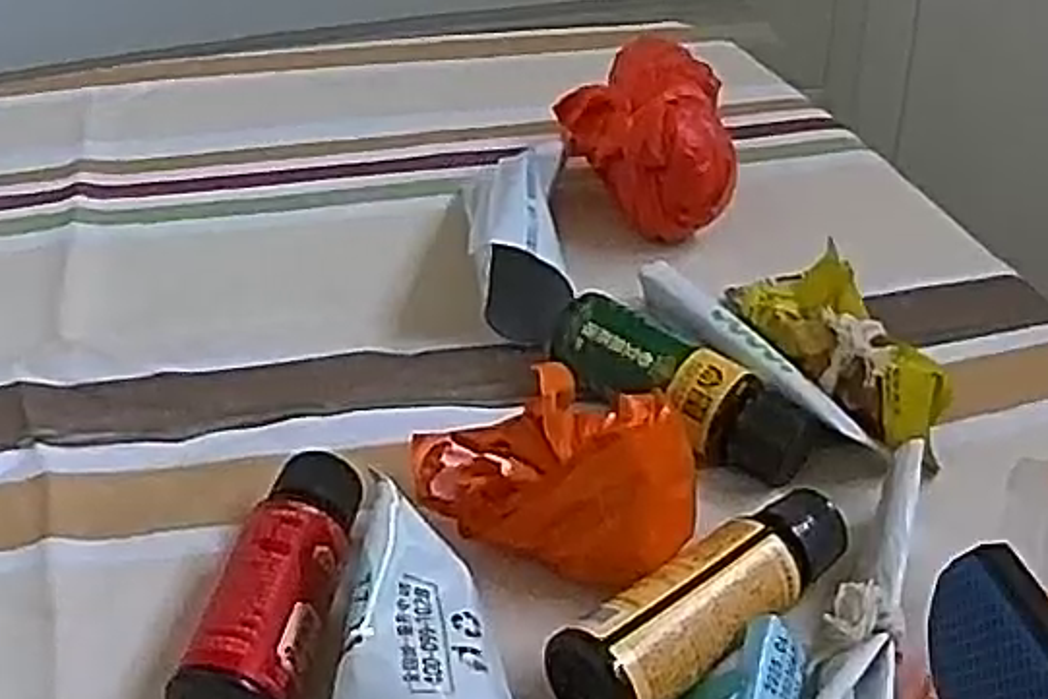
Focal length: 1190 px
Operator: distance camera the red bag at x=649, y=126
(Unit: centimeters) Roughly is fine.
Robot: 36 centimeters
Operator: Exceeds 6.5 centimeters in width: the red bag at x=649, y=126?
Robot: no
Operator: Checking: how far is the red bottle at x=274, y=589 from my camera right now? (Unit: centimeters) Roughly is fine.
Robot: 22 centimeters
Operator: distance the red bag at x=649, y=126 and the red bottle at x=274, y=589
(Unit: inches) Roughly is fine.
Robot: 8 inches
